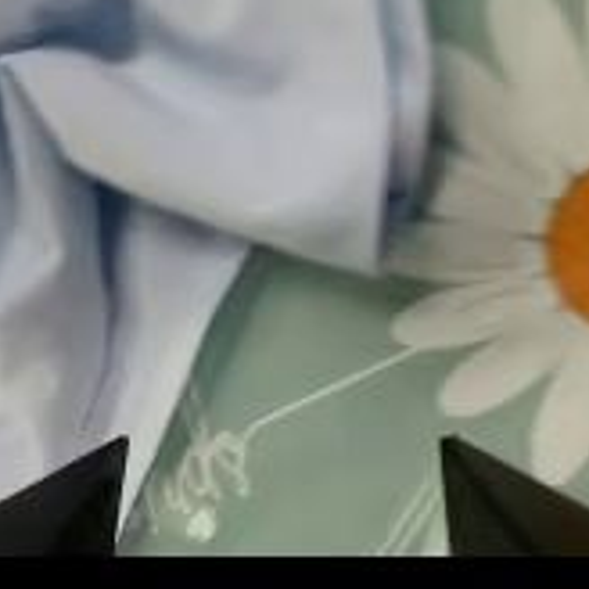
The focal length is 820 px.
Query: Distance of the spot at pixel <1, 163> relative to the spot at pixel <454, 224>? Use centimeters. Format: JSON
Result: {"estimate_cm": 15.1}
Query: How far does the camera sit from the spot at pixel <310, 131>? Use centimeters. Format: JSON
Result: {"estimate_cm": 20.3}
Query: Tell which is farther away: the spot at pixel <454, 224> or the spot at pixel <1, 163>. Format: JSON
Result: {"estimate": "spot at pixel <1, 163>"}
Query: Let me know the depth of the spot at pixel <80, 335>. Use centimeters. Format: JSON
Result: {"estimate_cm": 27.7}
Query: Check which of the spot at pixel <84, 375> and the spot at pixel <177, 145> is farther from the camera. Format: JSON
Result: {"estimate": "spot at pixel <84, 375>"}
